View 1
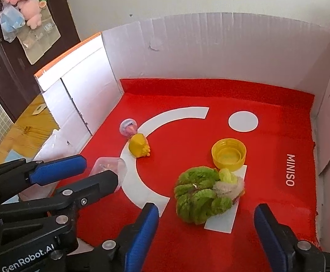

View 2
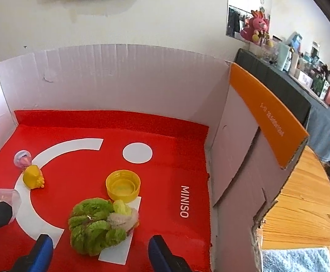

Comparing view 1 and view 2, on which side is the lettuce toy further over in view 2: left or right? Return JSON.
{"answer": "left"}
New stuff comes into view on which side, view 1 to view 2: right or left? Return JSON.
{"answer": "right"}
